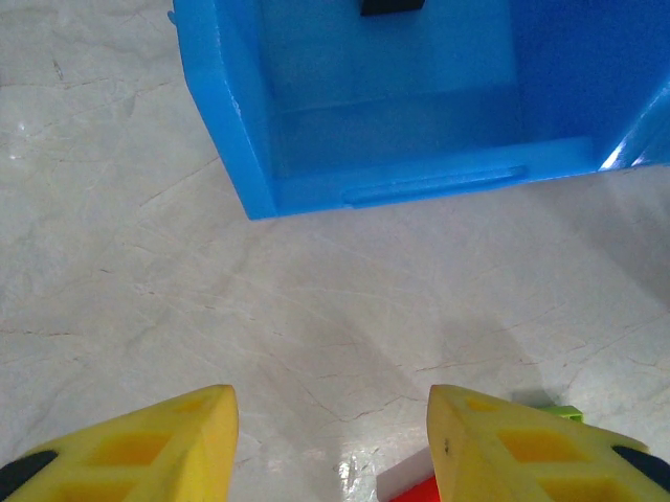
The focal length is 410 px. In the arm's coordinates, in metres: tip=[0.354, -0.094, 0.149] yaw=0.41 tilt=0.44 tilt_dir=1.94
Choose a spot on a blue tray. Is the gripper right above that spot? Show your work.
Blue tray: pixel (331, 107)
Spot straight below the gripper: (326, 313)
Offset right in the picture: about 0.003 m
Offset up in the picture: about 0.108 m
Picture right, in the arm's axes = (cos(yaw), sin(yaw)) = (cos(0.41), sin(0.41)) = (0.917, 0.399)
Picture up, in the arm's axes = (-sin(yaw), cos(yaw)) = (-0.399, 0.917)
Move = offset right * picture right + offset up * picture up = 0.003 * (0.917, 0.399) + 0.108 * (-0.399, 0.917) = (-0.040, 0.100) m
New position = tip + move = (0.354, -0.094) + (-0.040, 0.100) = (0.314, 0.006) m
Distance to move = sqrt((-0.040)^2 + 0.100^2) = 0.108 m
Lined up (within 0.02 m)? 0.108 >= 0.02, so no
